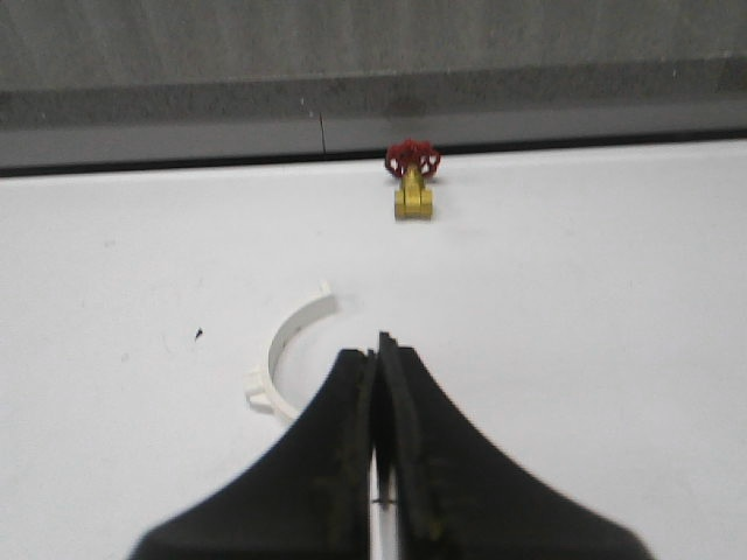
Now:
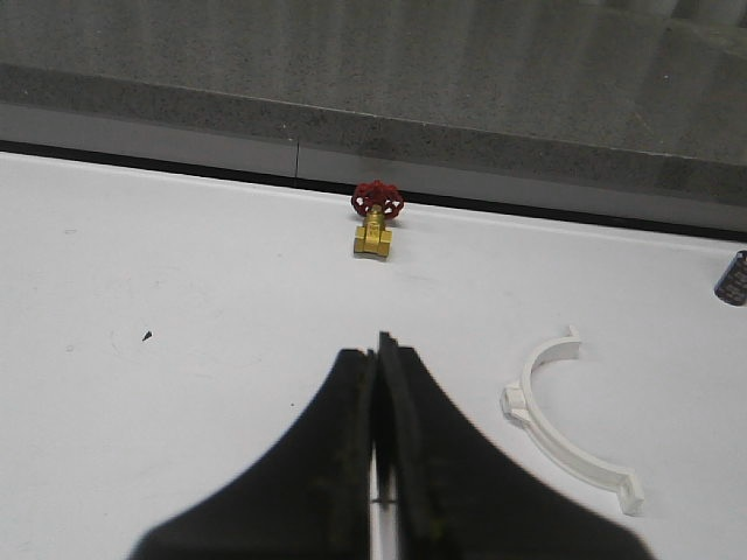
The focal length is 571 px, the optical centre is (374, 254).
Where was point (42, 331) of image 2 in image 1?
[94, 346]
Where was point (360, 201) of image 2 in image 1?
[394, 164]
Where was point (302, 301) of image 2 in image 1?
[349, 277]
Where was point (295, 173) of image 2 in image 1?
[323, 146]
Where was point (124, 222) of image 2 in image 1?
[160, 226]
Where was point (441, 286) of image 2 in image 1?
[494, 239]
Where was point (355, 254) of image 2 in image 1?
[397, 220]
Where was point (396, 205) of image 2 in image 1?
[432, 162]
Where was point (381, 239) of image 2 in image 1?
[422, 200]
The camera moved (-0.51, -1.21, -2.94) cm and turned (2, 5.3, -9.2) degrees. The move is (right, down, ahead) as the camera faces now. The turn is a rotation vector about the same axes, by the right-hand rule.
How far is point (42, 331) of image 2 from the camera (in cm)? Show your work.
Same point in image 1: (94, 346)
Lens distortion: small
With the camera's turn undone = (94, 346) rotated by (-2, -5.3, 9.2) degrees = (10, 319)
Disparity in x = 10 − 42 = -32 px
Pixels from centre = 10 − 374 = -364 px
Depth = (focal length × move right − pixels from centre × move ahead) ÷ disparity = (571 × (-0.51) − (-364) × (-2.94)) ÷ (-32) = (-291.21 − 1070.16) ÷ (-32) = -1361.37 ÷ (-32) = 42.5 cm
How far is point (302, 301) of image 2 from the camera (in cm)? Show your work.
Same point in image 1: (349, 277)
Lens distortion: small
With the camera's turn undone = (349, 277) rotated by (-2, -5.3, 9.2) degrees = (291, 289)
Disparity in y = 289 − 301 = -12 px
Pixels from centre = 289 − 254 = 35 px
Depth = (focal length × move down − pixels from centre × move ahead) ÷ disparity = (571 × (-1.21) − 35 × (-2.94)) ÷ (-12) = (-690.91 − (-102.9)) ÷ (-12) = -588.01 ÷ (-12) = 49.0 cm
